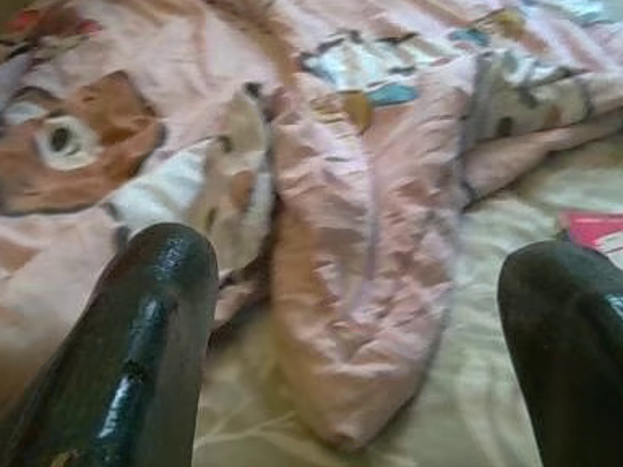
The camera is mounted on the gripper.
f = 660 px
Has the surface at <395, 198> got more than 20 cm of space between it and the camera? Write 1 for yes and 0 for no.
1
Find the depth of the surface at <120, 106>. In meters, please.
0.573 m
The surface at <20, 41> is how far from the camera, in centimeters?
84.6 cm
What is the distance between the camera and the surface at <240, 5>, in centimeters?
75.9 cm
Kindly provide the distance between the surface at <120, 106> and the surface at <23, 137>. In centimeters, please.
8.7 cm
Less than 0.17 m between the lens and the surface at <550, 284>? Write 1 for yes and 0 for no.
1
